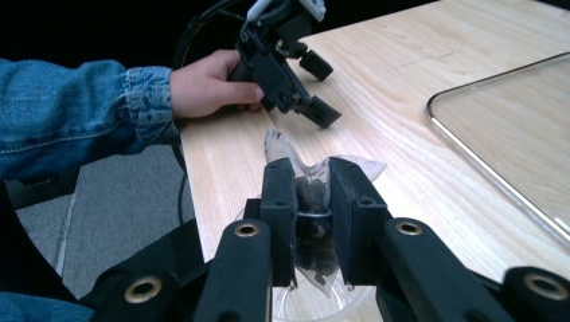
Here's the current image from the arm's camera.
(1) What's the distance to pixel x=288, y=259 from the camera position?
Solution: 0.077 metres.
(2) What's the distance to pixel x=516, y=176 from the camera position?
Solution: 0.252 metres.
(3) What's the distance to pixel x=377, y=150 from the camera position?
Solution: 0.291 metres.
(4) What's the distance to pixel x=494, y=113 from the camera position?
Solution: 0.307 metres.
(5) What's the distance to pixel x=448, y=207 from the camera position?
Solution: 0.239 metres.
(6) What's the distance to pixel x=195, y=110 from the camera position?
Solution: 0.311 metres.
